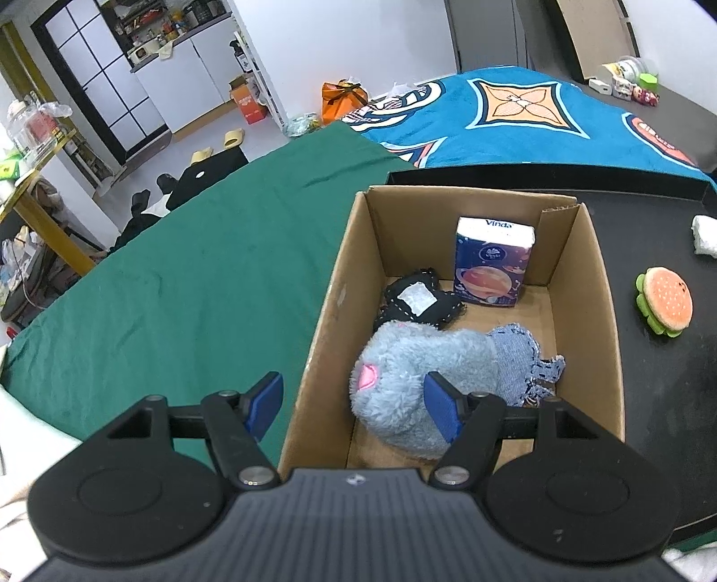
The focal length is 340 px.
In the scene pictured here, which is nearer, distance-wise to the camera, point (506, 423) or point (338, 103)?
point (506, 423)

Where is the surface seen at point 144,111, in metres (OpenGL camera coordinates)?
(-1.792, 1.599, -2.103)

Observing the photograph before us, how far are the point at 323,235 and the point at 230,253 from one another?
0.417 feet

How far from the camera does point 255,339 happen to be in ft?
1.009

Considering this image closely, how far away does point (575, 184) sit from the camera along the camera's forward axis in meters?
0.274

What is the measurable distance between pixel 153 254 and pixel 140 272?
0.037 m

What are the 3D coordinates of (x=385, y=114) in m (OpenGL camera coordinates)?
(0.050, 0.296, -0.478)

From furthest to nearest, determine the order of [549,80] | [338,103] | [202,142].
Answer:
[202,142]
[338,103]
[549,80]

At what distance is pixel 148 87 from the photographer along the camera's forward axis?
167.8cm

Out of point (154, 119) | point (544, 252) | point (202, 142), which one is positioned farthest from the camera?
point (154, 119)

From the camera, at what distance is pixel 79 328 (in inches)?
16.78

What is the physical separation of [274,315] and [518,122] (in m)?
0.409

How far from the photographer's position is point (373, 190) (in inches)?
8.10

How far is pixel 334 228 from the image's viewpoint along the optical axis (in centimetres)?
36.1

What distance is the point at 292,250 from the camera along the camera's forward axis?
0.361 m

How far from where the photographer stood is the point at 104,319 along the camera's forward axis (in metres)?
0.414

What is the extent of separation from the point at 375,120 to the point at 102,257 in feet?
4.748

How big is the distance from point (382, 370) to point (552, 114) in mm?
459

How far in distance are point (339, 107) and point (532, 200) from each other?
3.901ft

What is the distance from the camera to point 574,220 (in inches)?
6.89

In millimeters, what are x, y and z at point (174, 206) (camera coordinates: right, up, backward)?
(-610, 311, -989)

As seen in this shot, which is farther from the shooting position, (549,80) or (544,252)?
(549,80)

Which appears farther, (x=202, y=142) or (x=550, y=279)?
(x=202, y=142)
